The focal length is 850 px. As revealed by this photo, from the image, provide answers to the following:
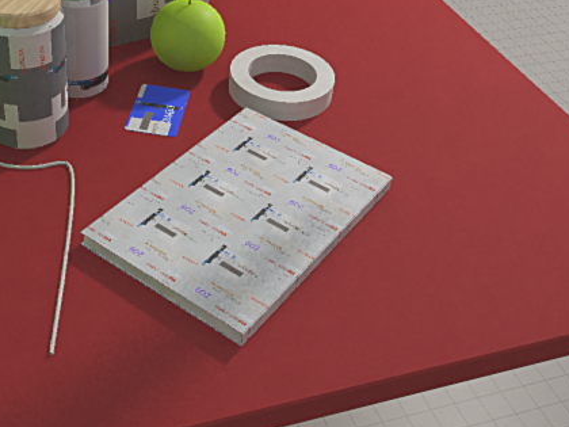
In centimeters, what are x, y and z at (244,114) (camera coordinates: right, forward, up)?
(-4.1, 87.5, 10.2)

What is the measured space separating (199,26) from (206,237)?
0.909 feet

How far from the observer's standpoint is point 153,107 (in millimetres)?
889

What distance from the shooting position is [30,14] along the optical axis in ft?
2.353

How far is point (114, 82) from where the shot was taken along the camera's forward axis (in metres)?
0.917

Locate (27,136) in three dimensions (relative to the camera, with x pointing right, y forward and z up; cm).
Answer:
(-24.7, 79.6, 7.3)

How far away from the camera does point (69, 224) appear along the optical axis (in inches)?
29.13

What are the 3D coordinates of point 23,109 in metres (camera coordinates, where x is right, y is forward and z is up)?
(-0.244, 0.774, 0.097)

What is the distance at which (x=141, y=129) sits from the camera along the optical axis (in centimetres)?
85.8

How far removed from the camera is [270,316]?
0.697 m

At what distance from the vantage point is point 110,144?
835 mm

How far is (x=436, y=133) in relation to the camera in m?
0.917

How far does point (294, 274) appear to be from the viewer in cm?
71.5
